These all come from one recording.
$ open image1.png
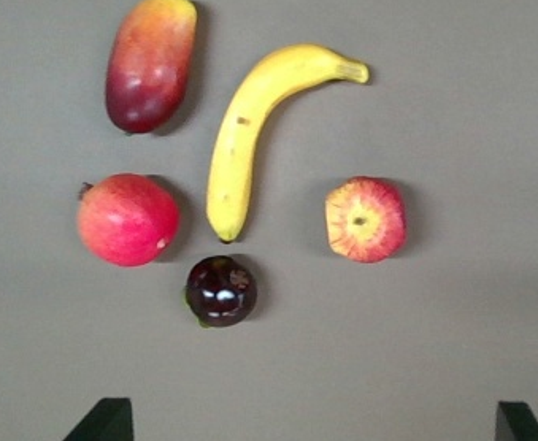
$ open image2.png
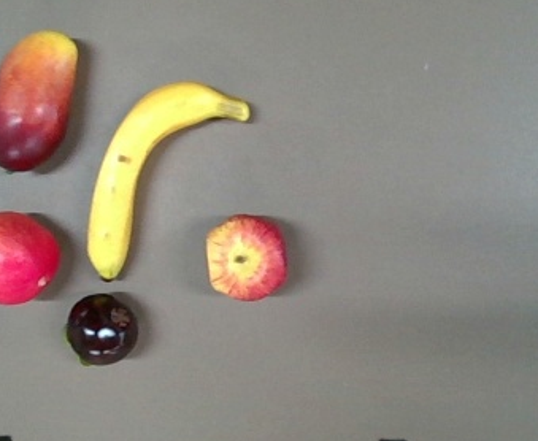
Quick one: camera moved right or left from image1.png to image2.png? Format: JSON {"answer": "right"}
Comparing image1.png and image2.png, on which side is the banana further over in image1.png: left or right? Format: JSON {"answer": "right"}
